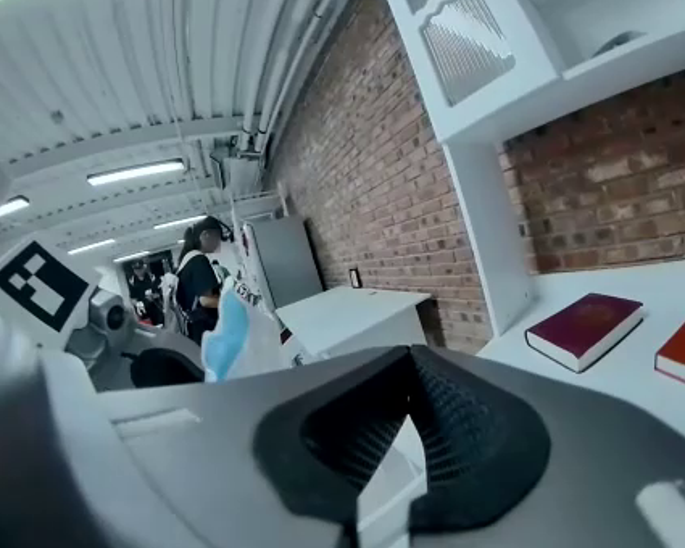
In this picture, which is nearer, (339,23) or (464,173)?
(464,173)

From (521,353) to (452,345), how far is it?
30.58 inches

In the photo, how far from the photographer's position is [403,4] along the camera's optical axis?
37.7 centimetres

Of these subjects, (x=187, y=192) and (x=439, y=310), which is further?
(x=187, y=192)

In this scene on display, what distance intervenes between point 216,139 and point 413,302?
11.058 feet

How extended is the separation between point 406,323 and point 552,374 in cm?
77.3

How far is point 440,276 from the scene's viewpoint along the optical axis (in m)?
1.06

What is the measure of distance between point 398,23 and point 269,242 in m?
2.10

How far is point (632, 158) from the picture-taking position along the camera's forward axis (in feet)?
0.89

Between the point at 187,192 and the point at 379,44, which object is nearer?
the point at 379,44

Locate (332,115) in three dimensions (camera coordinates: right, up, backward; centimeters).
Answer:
(-11.5, 106.7, -146.5)

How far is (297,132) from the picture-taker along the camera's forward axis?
2140 mm

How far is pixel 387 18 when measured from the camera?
0.76 m

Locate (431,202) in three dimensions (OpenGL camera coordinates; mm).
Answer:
(374, 305, -960)

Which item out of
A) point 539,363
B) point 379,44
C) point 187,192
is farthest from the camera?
point 187,192

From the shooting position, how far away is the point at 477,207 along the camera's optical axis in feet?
1.64

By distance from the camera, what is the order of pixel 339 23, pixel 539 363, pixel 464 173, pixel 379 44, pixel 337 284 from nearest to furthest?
pixel 539 363 → pixel 464 173 → pixel 379 44 → pixel 339 23 → pixel 337 284

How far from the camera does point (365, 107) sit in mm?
1137

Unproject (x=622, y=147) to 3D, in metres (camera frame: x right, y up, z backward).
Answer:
(0.661, 0.282, -0.280)

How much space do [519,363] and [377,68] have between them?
1350 mm

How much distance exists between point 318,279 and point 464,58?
2288 millimetres

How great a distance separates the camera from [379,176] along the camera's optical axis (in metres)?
1.23

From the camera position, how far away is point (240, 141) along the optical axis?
8.574ft
